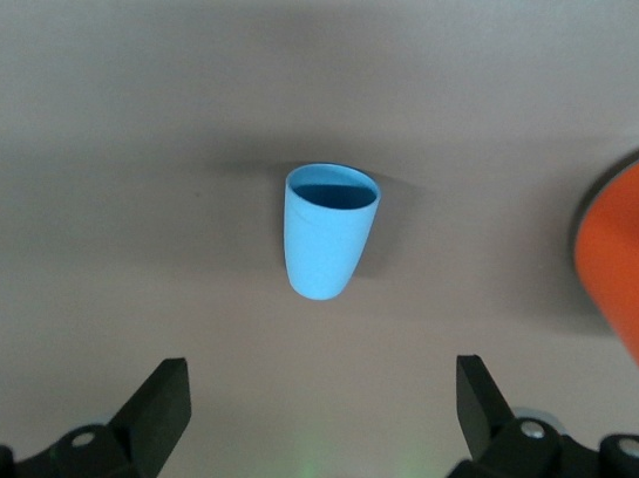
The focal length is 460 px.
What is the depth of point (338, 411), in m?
0.539
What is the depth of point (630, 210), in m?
0.339
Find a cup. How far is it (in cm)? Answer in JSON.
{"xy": [325, 238], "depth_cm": 36.1}
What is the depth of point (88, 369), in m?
0.546
